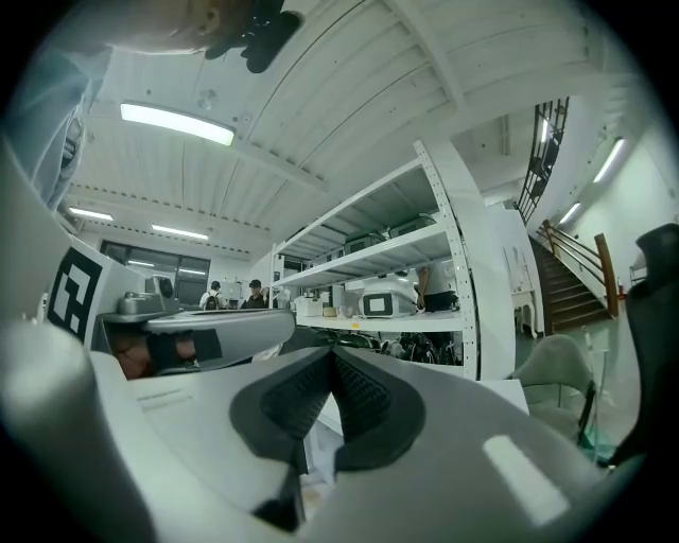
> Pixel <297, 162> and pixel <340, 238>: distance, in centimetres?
117.0
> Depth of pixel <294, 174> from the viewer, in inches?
71.8
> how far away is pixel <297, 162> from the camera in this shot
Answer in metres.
1.806
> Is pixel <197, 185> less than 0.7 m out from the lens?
no
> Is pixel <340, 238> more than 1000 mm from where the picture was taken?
yes
